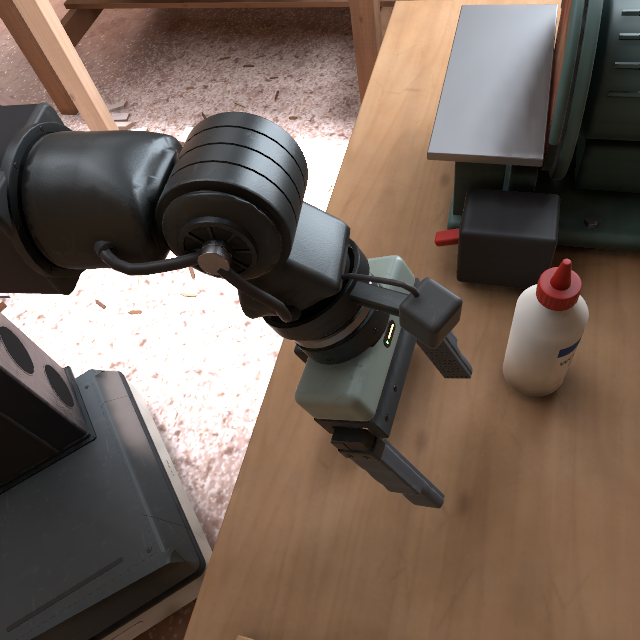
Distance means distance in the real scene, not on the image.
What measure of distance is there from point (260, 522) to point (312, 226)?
0.319 meters

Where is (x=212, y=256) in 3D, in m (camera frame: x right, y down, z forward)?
(-0.049, -0.029, 0.270)

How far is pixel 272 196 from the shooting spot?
0.269 meters

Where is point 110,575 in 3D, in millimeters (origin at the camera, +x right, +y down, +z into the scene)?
(-408, 497, 1148)

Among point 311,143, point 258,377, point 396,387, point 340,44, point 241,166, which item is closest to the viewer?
point 241,166

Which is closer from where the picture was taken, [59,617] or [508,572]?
[508,572]

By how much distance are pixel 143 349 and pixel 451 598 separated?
143.7cm

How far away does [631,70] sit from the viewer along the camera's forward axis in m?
0.524

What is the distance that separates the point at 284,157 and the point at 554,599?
402mm

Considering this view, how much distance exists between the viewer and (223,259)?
27.1cm

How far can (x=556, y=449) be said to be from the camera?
0.527 metres

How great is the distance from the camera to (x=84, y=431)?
129.6 cm

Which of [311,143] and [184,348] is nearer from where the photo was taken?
[184,348]

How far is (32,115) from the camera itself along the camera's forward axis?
30.4 centimetres

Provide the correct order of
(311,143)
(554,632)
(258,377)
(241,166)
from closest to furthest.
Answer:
1. (241,166)
2. (554,632)
3. (258,377)
4. (311,143)

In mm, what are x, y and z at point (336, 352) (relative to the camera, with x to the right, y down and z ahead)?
(10, 19, 344)

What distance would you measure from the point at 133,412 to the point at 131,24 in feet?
7.088

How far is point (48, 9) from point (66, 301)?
2.779 ft

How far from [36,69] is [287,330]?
2.443 metres

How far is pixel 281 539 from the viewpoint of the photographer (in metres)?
0.522

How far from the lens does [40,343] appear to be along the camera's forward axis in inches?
72.16

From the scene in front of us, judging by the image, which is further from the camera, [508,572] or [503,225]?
[503,225]

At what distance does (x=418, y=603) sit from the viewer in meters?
0.478
